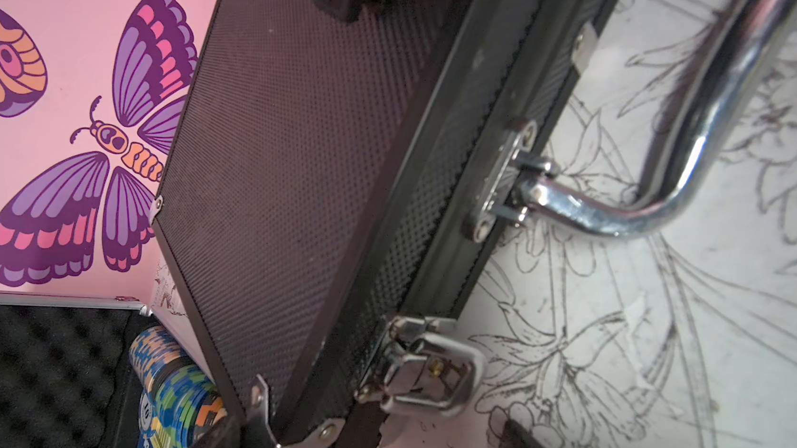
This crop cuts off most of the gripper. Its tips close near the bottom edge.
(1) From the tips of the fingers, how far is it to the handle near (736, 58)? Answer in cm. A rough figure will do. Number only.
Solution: 14
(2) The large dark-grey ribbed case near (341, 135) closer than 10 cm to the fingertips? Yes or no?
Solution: Yes
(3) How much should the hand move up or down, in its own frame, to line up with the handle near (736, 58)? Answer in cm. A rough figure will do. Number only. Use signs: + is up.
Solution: 9
